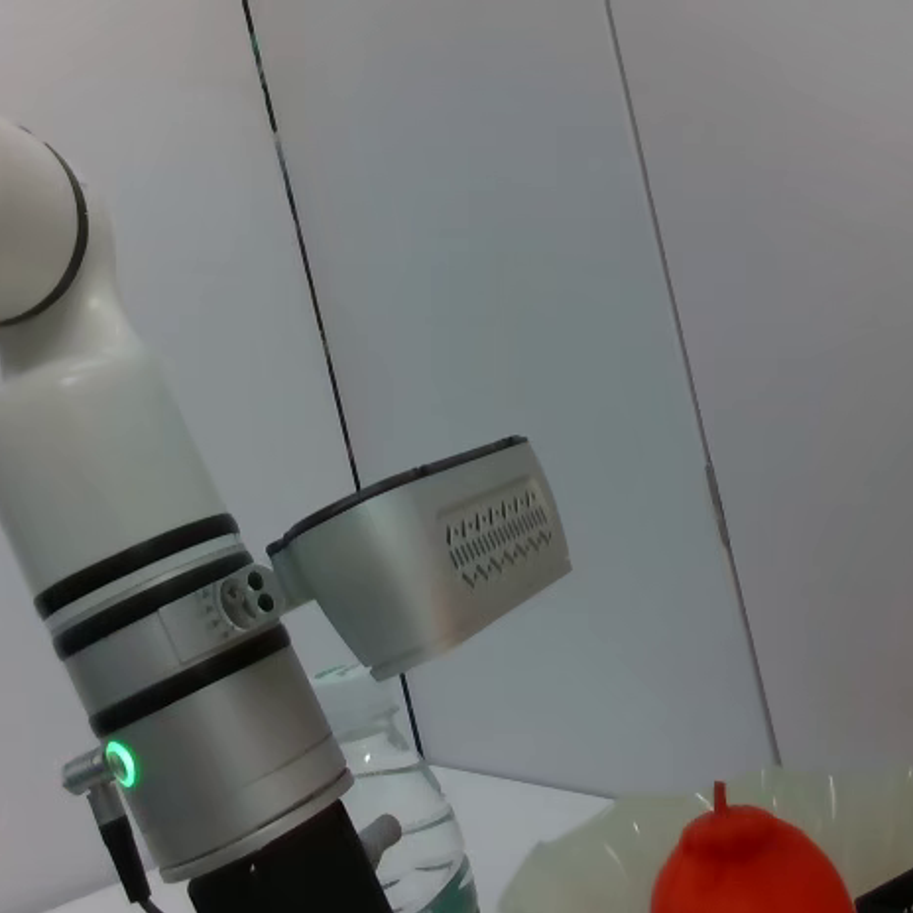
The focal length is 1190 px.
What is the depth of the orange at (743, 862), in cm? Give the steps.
Actual size ≈ 7.0 cm
Endpoints: (664, 862), (833, 862)
Size in the image = 833 − 664 = 169 px
Depth = focal length × actual size / size in the image = 1190 × 7.0 / 169 = 49.3 cm
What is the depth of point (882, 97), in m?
0.534
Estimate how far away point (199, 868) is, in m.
0.325
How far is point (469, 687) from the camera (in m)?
0.934
